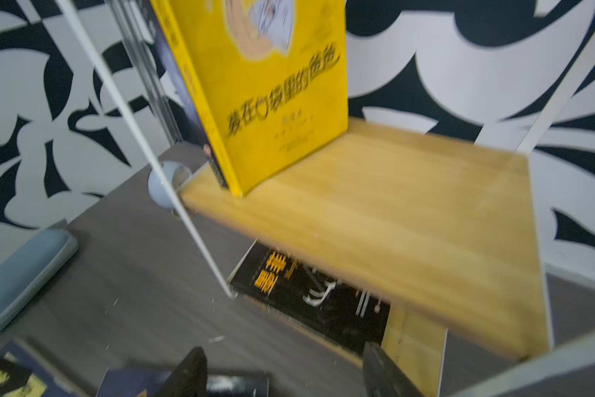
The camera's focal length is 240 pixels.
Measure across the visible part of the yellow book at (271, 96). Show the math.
Physical size ≈ 15.0 cm
Endpoints: (181, 98), (347, 95)
Size in pixels = √((347 - 181)² + (98 - 95)²) = 166 px
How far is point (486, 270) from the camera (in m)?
0.165
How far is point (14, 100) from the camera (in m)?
0.437
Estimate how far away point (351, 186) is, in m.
0.225
